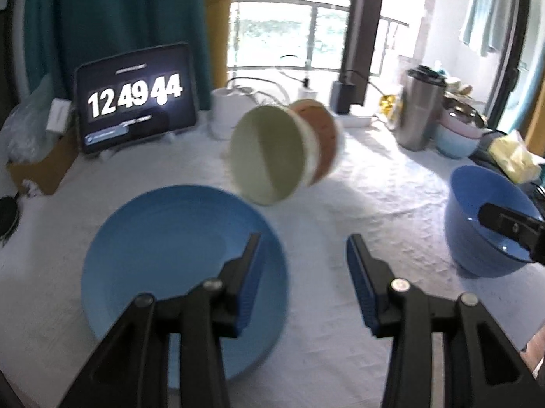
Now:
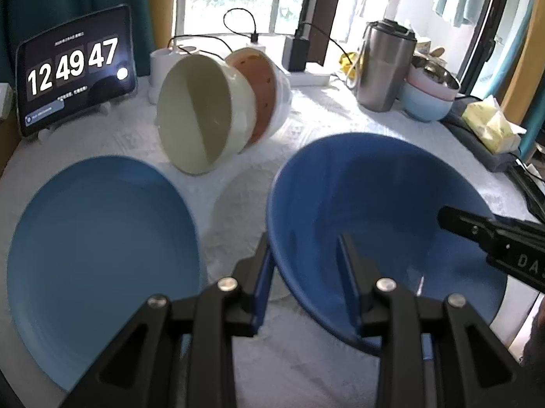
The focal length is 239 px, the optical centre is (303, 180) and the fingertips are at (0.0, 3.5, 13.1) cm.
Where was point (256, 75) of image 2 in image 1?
[317, 123]
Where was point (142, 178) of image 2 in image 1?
[226, 206]
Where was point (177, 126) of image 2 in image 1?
[248, 163]
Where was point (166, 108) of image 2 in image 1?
[239, 146]
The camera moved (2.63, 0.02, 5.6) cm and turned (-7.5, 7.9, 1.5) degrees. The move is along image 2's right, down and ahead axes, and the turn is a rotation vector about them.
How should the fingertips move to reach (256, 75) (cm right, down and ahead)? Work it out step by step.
Same point in image 1: (317, 123)
Lens distortion: too large to triangulate
Depth ≈ 23.0 cm
Right of the camera ≈ -4.9 cm
Down from the camera ≈ -11.0 cm
Offset = (right, down, depth) - fingertips = (-4.9, -11.0, 23.0) - (0.0, 3.5, 13.1) = (-4.9, -14.5, 9.9) cm
Between the fingers? no
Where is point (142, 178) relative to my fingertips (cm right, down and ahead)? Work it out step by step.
Same point in image 1: (226, 206)
Lens distortion: too large to triangulate
Depth ≈ 16.5 cm
Right of the camera ≈ -13.3 cm
Down from the camera ≈ -0.2 cm
Offset = (right, down, depth) - fingertips = (-13.3, -0.2, 16.5) - (0.0, 3.5, 13.1) = (-13.3, -3.7, 3.4) cm
Between the fingers? no
